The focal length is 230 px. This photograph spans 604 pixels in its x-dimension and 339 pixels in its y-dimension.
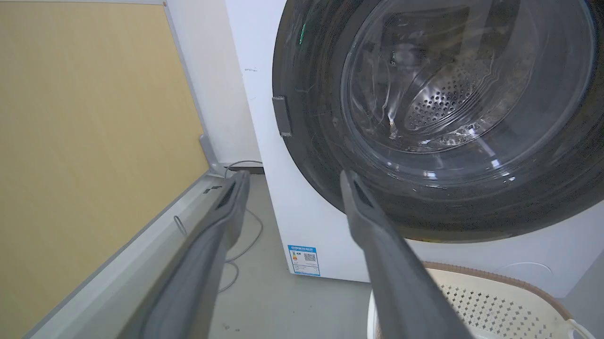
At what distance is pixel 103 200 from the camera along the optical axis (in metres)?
0.67

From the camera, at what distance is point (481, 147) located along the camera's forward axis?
364 millimetres

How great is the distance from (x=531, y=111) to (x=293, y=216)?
43.7 cm

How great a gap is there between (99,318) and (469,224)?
36.61 inches

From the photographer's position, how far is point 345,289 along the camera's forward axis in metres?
0.58

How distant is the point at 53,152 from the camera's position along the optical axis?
54.4 cm

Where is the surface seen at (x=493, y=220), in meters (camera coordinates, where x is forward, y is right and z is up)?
(0.348, 0.300, -0.089)

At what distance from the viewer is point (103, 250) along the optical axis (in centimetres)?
67.2

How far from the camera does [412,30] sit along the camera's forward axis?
12.31 inches

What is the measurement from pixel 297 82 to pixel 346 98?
87 mm

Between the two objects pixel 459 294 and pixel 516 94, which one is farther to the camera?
pixel 459 294

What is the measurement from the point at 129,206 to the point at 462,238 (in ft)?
2.99

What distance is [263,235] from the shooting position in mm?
799

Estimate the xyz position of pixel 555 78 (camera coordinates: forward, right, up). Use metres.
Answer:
(0.291, 0.346, 0.115)

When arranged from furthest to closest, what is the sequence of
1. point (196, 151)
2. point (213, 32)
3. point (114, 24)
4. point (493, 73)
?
point (196, 151) → point (213, 32) → point (114, 24) → point (493, 73)

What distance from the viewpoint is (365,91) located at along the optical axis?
36.9 centimetres

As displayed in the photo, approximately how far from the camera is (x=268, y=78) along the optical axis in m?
0.35

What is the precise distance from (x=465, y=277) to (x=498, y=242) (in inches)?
3.55

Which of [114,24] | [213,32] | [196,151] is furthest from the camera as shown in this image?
[196,151]

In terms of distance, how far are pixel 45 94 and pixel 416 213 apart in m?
0.85

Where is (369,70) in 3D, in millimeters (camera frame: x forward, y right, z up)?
(351, 106, 141)

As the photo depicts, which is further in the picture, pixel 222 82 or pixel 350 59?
pixel 222 82

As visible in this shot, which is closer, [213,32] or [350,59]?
[350,59]
